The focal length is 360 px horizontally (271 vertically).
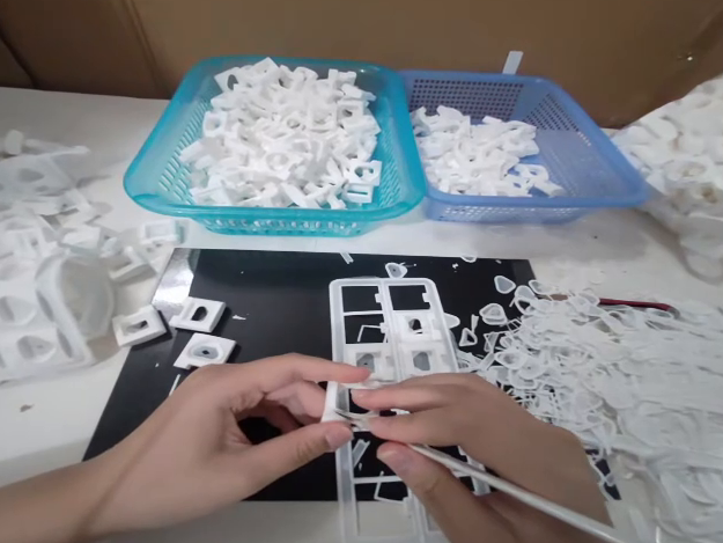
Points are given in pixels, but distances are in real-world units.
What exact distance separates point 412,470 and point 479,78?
0.488 metres

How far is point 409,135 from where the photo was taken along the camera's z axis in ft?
1.000

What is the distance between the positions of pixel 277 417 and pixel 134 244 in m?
0.207

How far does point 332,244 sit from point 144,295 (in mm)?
153

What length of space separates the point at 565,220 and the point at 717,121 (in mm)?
135

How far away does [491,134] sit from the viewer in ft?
1.291

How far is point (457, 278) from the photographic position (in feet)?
0.968

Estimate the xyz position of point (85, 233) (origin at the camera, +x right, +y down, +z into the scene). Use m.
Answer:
(-0.213, -0.039, 0.271)

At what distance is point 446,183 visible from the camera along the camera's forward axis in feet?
1.065

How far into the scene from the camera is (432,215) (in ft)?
1.075

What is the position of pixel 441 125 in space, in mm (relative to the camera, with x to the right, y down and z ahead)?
(88, -218, 398)

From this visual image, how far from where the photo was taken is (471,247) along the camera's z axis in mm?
317

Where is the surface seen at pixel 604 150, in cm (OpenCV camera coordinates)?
(22.4, -15.0, 33.5)

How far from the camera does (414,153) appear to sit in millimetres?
288

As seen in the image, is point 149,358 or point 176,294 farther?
point 176,294

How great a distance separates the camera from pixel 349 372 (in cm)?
18.4

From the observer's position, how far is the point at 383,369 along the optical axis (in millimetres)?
238

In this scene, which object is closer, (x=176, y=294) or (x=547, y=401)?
(x=547, y=401)

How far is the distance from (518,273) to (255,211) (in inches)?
8.63

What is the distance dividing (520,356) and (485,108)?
38.1 centimetres
